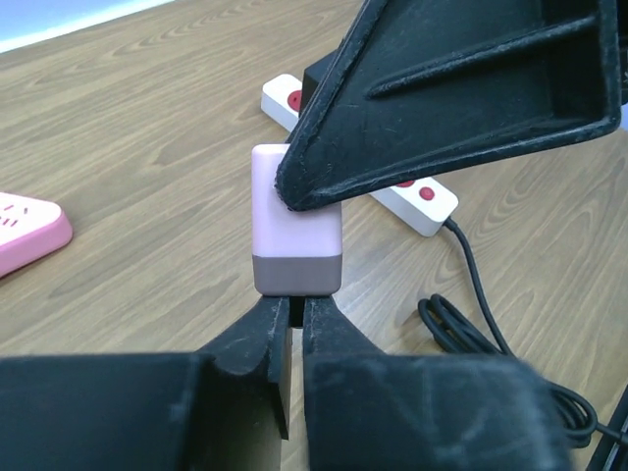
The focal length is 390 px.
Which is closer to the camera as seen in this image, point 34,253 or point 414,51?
point 414,51

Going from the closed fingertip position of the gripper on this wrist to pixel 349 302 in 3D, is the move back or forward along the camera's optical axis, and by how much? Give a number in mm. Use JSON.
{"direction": "forward", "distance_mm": 199}

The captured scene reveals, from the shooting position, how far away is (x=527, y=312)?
0.37 meters

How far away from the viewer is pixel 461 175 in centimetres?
45.1

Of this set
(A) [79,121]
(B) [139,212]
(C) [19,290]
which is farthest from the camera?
(A) [79,121]

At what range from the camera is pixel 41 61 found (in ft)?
1.43

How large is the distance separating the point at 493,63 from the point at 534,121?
0.02 meters

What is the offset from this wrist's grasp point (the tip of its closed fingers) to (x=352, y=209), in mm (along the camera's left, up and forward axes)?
(-43, 49, 251)

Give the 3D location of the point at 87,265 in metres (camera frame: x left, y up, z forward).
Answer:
(0.196, -0.021, 0.326)

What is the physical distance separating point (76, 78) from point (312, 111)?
0.45 metres

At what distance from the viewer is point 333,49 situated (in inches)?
20.93

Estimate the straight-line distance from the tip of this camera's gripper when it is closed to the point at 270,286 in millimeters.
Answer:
29

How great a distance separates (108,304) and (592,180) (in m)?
0.57

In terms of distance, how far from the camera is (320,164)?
0.11 meters

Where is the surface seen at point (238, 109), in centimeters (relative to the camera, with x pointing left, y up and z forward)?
(9.1, 15.3, 44.6)

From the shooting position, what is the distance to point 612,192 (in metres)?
0.48

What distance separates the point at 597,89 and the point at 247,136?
377 mm

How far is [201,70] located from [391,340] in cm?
38.5

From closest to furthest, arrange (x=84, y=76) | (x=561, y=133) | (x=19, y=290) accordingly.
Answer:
(x=561, y=133) < (x=19, y=290) < (x=84, y=76)

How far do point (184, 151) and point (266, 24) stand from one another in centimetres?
26.0

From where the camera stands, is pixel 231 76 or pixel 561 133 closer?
pixel 561 133

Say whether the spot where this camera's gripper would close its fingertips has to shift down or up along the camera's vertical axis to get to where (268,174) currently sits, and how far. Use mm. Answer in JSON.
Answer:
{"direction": "up", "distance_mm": 37}

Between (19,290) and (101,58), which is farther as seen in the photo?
(101,58)

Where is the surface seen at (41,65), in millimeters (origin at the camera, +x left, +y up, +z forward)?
(312, 200, 431)

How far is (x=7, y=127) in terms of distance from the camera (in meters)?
0.38

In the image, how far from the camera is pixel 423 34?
3.79 inches

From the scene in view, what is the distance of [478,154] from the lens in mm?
99
